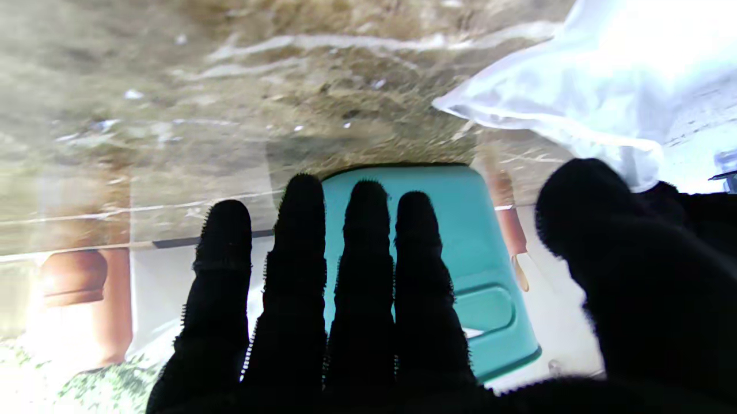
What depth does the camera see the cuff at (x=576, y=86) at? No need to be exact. Approx. 13 cm.
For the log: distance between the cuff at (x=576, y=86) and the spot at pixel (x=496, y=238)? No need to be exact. Approx. 13 cm.
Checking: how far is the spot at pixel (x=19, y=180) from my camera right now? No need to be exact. Approx. 16 cm.
